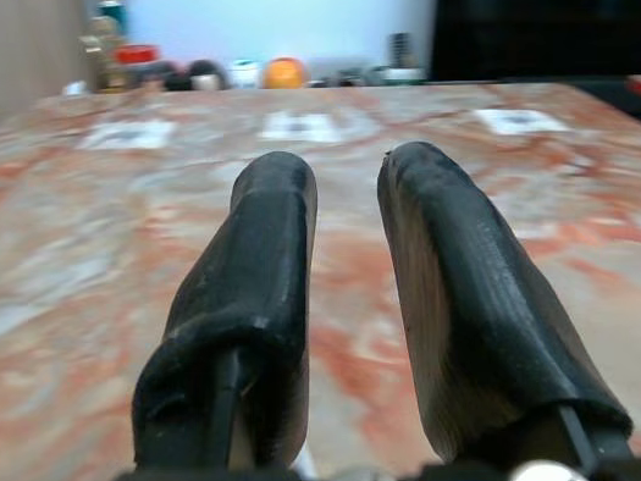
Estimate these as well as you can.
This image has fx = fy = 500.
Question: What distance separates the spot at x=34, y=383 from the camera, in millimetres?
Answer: 286 mm, roughly.

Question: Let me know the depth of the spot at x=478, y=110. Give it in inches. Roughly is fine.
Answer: I'd say 30 in.

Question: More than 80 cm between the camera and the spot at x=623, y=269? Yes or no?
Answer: No

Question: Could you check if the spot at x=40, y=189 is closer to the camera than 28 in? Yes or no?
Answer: Yes

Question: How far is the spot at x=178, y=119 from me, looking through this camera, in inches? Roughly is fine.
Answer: Its depth is about 31 in.

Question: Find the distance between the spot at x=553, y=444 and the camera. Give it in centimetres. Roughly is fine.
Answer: 7 cm from the camera.

